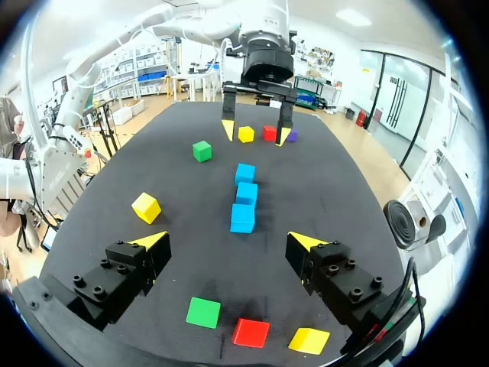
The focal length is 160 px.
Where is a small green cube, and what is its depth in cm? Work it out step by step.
Location: (202, 149)
Edges: (199, 142), (205, 160)
Apparent span = sqrt((205 - 199)^2 + (160 - 142)^2) = 19 px
True span: about 3.9 cm
Distance = focal length * true span / apparent span = 160 * 3.9 / 19 = 32.8 cm
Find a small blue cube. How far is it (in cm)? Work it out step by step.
Location: (247, 194)
Edges: (236, 192), (257, 195)
Apparent span = sqrt((257 - 236)^2 + (195 - 192)^2) = 21 px
True span: about 3.1 cm
Distance = focal length * true span / apparent span = 160 * 3.1 / 21 = 23.6 cm
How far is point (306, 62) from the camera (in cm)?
320.8
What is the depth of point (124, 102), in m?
3.453
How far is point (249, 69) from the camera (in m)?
0.200
